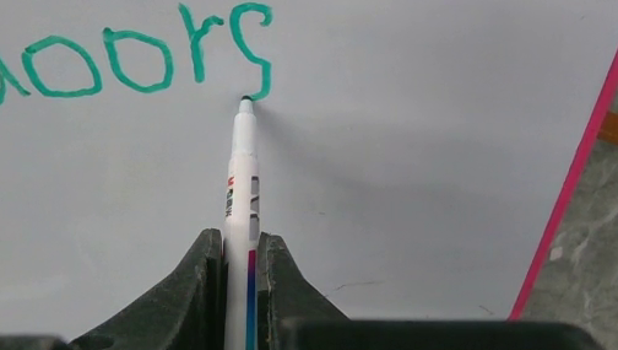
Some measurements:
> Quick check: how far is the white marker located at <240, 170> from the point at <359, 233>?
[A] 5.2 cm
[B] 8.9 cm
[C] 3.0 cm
B
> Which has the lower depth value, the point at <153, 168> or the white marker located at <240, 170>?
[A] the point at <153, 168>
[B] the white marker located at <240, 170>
B
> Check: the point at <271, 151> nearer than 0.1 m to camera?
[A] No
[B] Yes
A
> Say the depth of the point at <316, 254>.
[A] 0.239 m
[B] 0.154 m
A
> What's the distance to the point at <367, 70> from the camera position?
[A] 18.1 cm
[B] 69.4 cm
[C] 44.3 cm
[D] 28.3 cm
A
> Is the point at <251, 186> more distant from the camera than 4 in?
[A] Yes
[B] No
A
